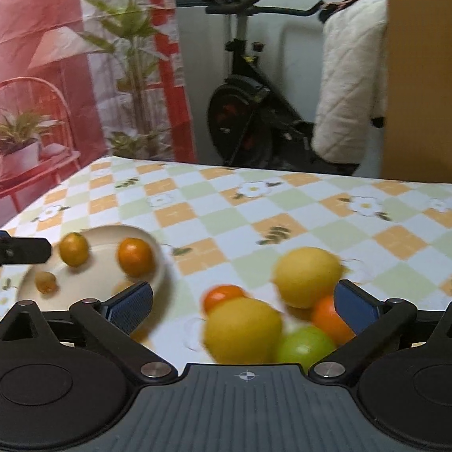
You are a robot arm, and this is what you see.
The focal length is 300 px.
> How far does the exercise bike lie from the point of view of this shot? Answer in centimetres. A rough figure will do.
Somewhere near 131 centimetres.
> To grasp the lemon at (308,274), what opening width is needed? Answer in centimetres. A rough figure will do.
That'd be about 6 centimetres.
> what depth is the beige plate at (99,277) at
Answer in centimetres. A rough figure will do.
About 32 centimetres.
